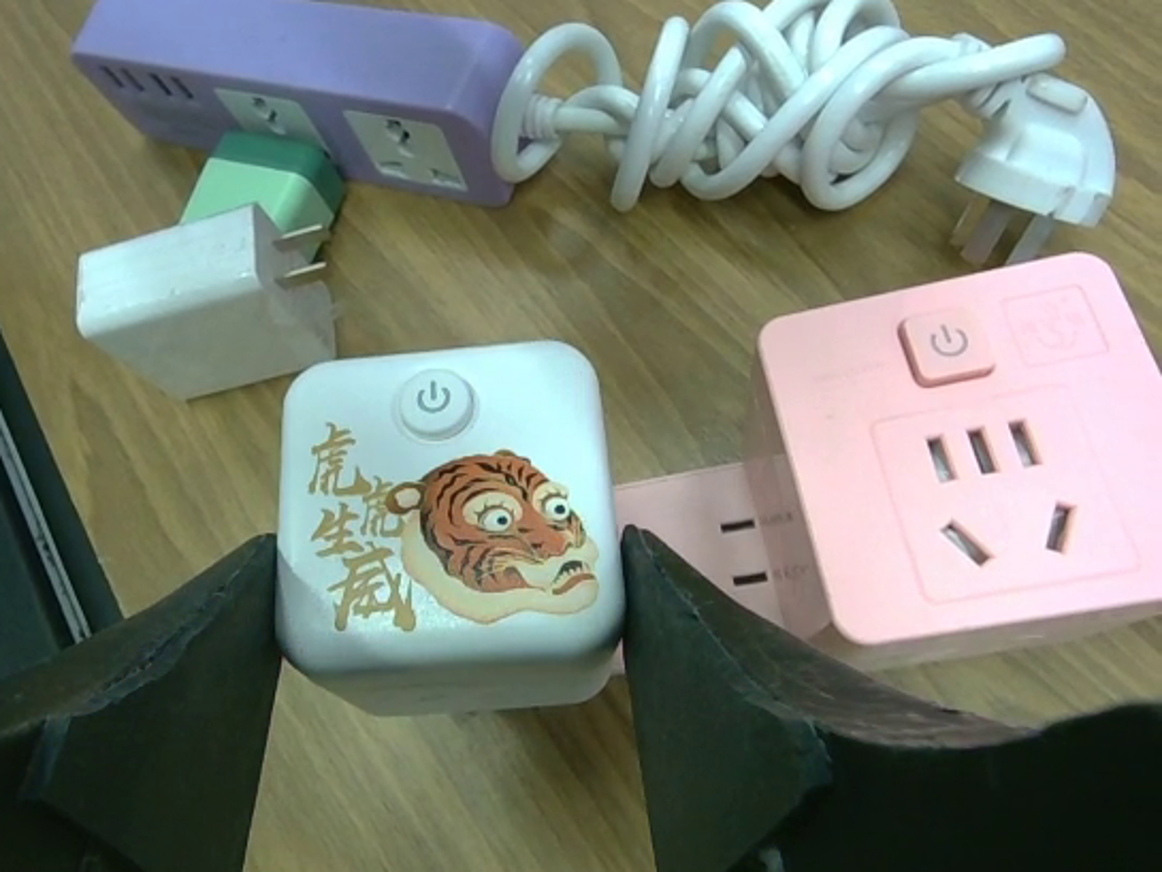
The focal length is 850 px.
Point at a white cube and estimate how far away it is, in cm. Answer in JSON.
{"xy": [448, 578], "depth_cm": 13.3}
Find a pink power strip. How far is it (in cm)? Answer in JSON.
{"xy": [945, 487], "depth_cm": 13.5}
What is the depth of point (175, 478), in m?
0.274
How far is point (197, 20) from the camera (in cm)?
26.7
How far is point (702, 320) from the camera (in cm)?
24.8
